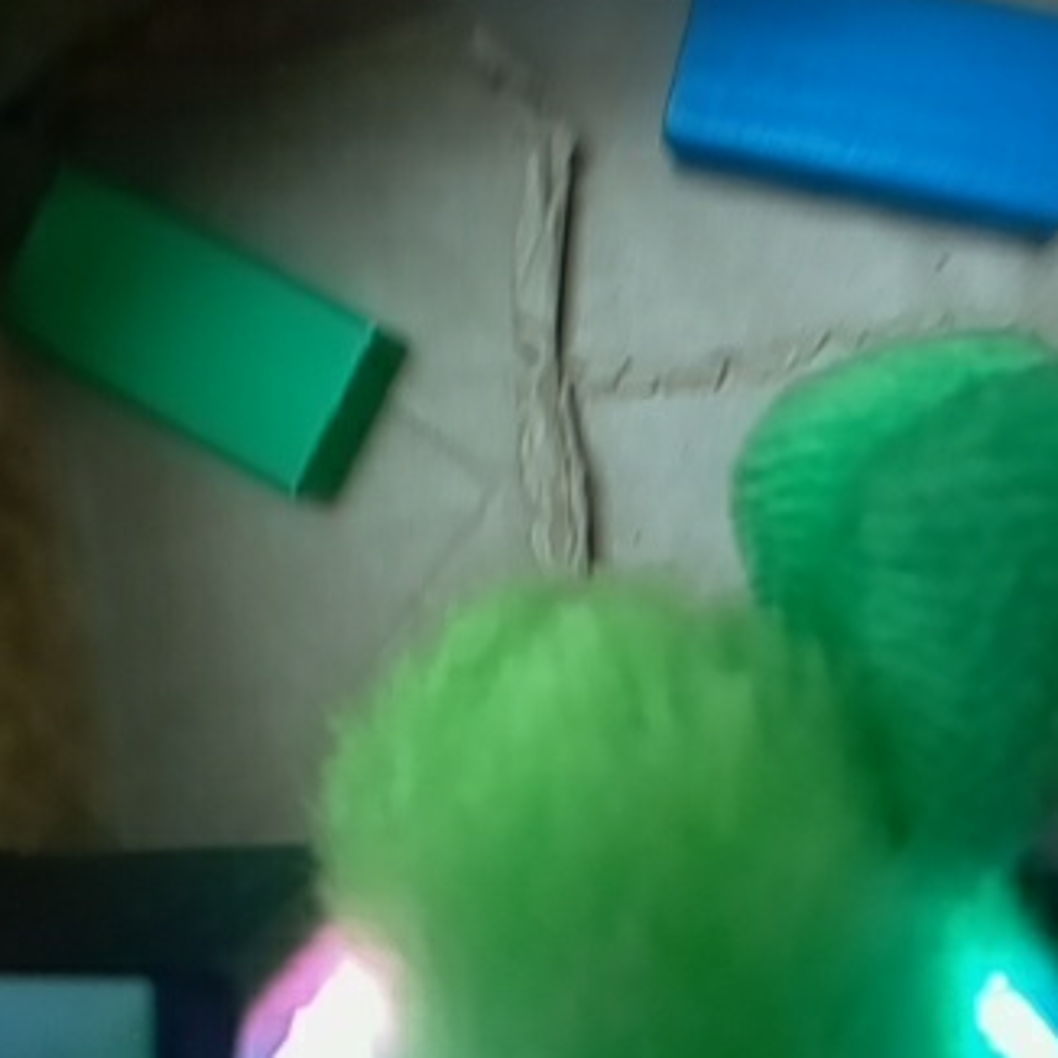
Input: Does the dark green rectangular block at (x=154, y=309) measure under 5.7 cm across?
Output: Yes.
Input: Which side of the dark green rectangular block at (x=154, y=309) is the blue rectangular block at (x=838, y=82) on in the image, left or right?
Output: Right.
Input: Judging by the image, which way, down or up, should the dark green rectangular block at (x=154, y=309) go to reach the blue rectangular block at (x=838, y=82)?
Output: Up.
